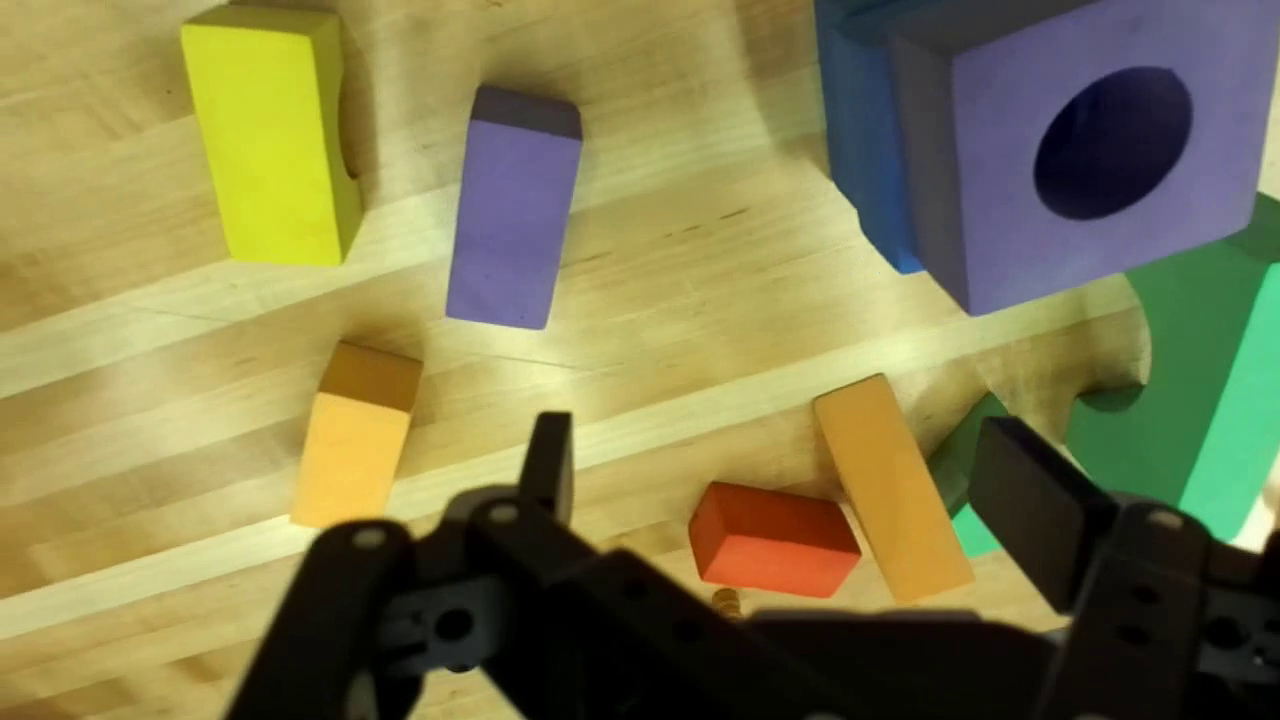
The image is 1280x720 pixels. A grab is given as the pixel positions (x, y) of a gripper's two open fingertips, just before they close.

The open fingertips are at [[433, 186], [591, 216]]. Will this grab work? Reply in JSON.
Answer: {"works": true}

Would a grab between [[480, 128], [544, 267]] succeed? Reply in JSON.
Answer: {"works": false, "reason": "too_narrow"}

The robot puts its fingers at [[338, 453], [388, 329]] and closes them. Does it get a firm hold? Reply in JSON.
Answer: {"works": false, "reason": "finger_hits_object"}

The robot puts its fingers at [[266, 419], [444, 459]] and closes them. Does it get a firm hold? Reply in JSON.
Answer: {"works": true}

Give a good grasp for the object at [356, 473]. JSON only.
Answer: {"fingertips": [[292, 411], [428, 442]]}

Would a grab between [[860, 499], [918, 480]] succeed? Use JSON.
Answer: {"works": false, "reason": "too_narrow"}

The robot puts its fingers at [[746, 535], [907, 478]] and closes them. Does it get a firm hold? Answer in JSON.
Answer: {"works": false, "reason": "slips"}

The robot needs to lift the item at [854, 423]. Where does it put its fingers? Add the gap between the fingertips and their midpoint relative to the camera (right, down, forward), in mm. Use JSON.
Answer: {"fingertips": [[833, 542], [968, 484]], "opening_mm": 67, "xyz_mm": [121, 72, 343]}

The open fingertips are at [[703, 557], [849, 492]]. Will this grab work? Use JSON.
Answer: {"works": false, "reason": "blocked"}

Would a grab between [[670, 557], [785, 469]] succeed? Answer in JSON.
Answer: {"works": true}

